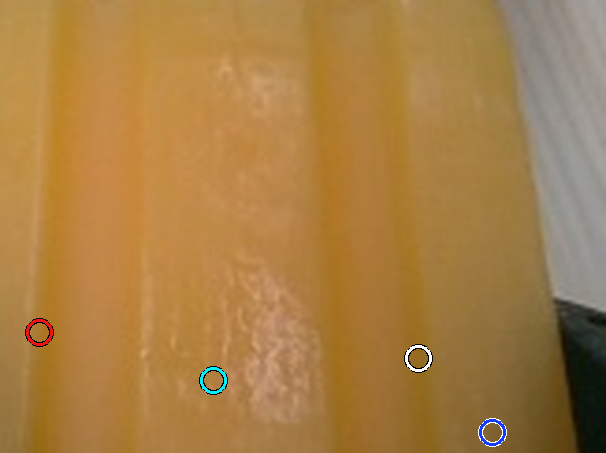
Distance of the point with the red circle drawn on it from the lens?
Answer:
Somewhere near 0.077 m.
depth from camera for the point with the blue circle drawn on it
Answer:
I'd say 0.082 m.
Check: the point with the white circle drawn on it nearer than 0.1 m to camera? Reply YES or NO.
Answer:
YES
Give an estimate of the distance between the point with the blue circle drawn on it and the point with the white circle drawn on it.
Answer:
Around 0.010 m, point to point.
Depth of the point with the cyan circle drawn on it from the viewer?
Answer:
Approximately 0.078 m.
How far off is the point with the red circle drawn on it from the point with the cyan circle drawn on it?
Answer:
It comes to 0.018 m.
